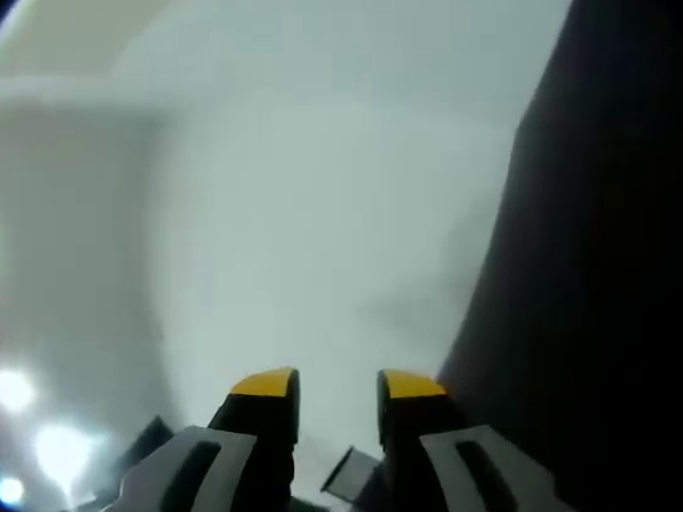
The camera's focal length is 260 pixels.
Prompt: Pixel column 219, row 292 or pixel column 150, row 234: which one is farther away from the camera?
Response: Ranking pixel column 219, row 292 and pixel column 150, row 234 by depth, the farther comes out as pixel column 150, row 234.

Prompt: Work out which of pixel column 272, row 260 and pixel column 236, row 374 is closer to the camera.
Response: Between pixel column 272, row 260 and pixel column 236, row 374, the one that comes first in depth is pixel column 272, row 260.

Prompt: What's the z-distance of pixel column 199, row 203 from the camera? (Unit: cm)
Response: The estimated depth of pixel column 199, row 203 from the camera is 94.7 centimetres.

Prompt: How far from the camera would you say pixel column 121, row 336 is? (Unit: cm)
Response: Looking through the camera, pixel column 121, row 336 is about 106.5 centimetres away.

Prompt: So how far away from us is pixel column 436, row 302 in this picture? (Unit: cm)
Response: The scene depth at pixel column 436, row 302 is 60.0 centimetres.

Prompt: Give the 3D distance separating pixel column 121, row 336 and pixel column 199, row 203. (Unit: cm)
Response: Pixel column 121, row 336 and pixel column 199, row 203 are 100.6 centimetres apart.

